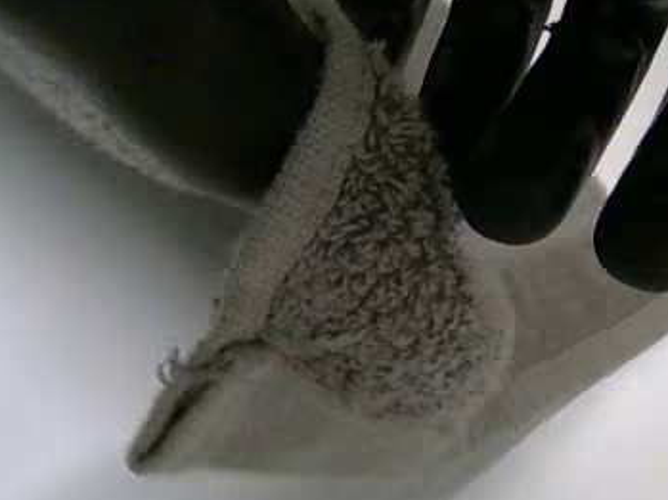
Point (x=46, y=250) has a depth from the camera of 0.272 meters.
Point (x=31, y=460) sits 0.229 meters from the camera.
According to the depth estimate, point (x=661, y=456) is 0.325 meters from the camera.
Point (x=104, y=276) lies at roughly 0.274 meters from the camera.
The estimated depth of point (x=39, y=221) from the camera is 0.278 meters.
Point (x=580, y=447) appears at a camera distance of 0.310 meters.
